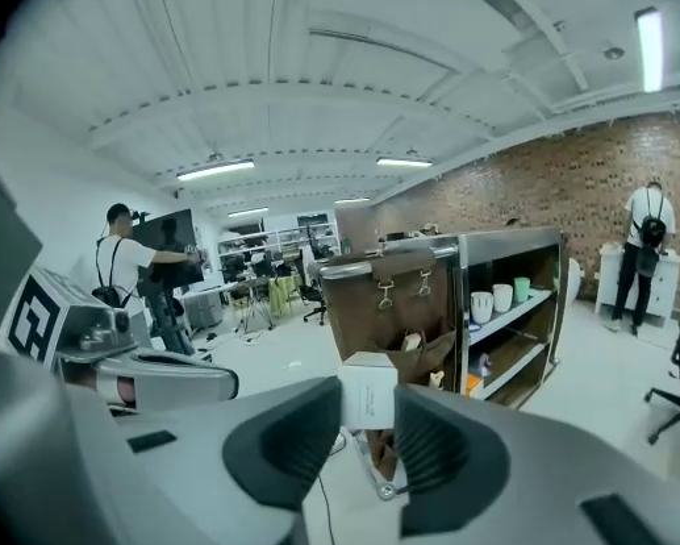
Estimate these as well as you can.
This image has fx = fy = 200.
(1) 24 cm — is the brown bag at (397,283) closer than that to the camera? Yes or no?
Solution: no
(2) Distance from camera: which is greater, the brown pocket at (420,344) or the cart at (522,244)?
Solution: The cart, by depth.
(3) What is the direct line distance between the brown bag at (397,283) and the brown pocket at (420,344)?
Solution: Best guess: 14 cm.
